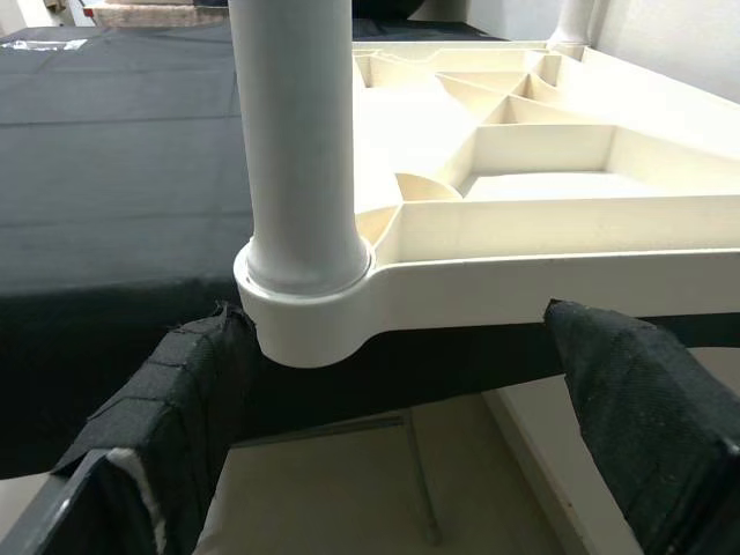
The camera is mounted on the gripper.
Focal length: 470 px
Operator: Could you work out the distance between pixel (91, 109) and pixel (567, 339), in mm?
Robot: 507 mm
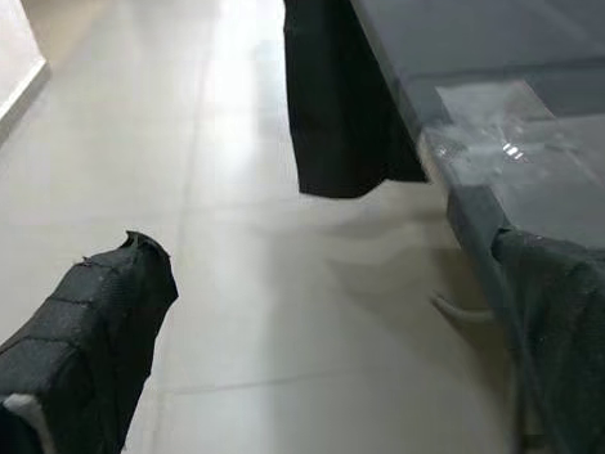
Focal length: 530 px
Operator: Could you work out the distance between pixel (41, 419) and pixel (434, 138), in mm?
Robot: 264 mm
